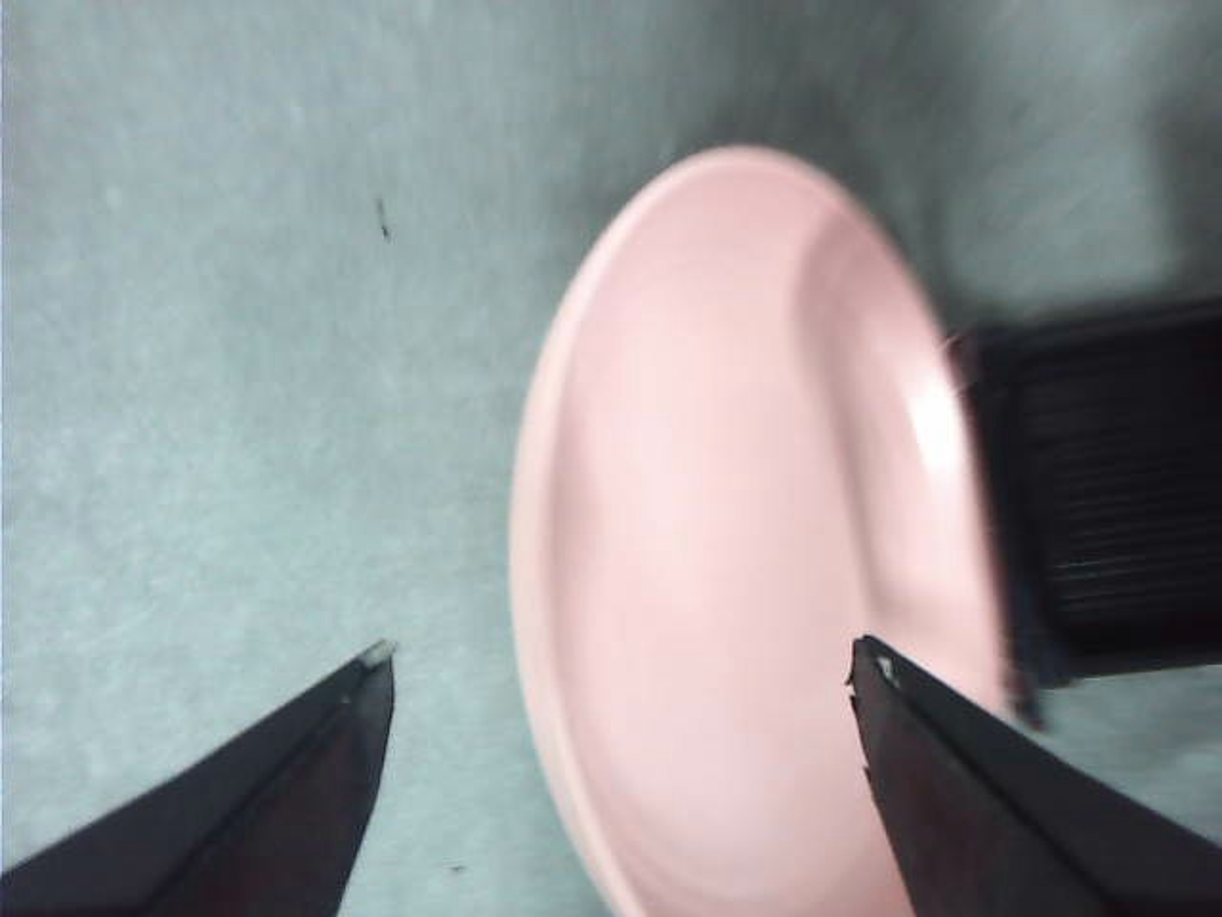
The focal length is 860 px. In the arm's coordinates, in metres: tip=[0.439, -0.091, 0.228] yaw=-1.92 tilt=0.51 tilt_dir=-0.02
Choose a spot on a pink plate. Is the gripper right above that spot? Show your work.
Pink plate: at (745, 533)
Spot straight below the gripper: (705, 617)
Gap right in the image: about 0.010 m
Gap up in the image: about 0.023 m
Image right, in the arm's axes = (cos(yaw), sin(yaw)) = (cos(-1.92), sin(-1.92)) = (-0.342, -0.940)
Image up, in the arm's axes = (-sin(yaw), cos(yaw)) = (0.940, -0.342)
Move = gap right * image right + gap up * image up = 0.010 * (-0.342, -0.940) + 0.023 * (0.940, -0.342) = (0.018, -0.017) m
Goal = tip + move = (0.439, -0.091) + (0.018, -0.017) = (0.457, -0.108) m
Distance to move = sqrt(0.018^2 + (-0.017)^2) = 0.025 m
Lined up (within 0.02 m)? 0.025 >= 0.02, so no
